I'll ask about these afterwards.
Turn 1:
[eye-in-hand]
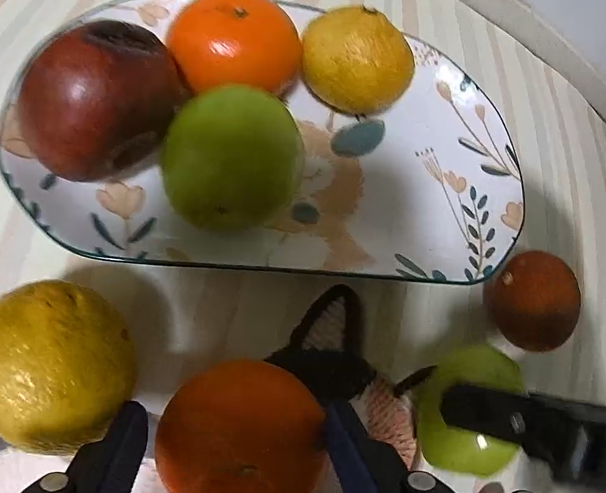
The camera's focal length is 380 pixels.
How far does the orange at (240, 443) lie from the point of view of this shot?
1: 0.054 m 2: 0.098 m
2: 0.098 m
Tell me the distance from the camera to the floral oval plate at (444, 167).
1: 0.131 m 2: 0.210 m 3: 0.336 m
2: 0.210 m
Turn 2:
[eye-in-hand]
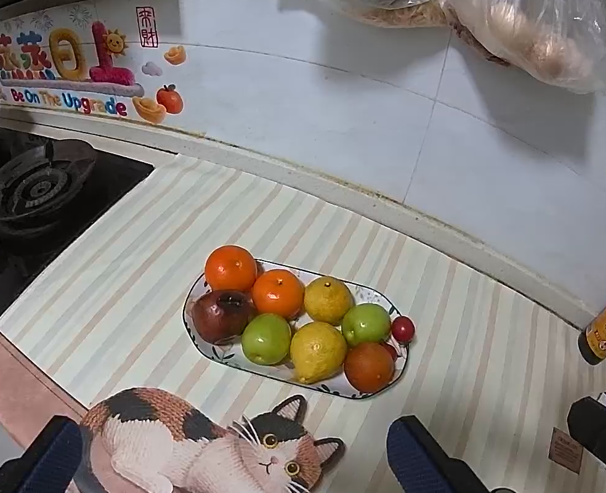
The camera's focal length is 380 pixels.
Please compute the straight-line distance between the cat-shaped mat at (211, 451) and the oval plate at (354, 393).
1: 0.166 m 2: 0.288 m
1: 0.166 m
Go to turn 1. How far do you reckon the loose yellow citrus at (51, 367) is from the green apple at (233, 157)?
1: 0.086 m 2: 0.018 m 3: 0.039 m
1: 0.086 m
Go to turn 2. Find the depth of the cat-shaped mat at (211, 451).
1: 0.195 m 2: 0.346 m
2: 0.346 m
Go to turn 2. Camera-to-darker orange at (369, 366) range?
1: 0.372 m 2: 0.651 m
1: 0.372 m
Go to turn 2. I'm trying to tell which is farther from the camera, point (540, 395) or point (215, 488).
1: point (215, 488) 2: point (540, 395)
2: point (540, 395)
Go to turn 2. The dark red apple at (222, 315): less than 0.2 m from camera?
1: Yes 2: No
2: No
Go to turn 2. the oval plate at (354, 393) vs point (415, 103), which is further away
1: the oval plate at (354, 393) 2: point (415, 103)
2: point (415, 103)
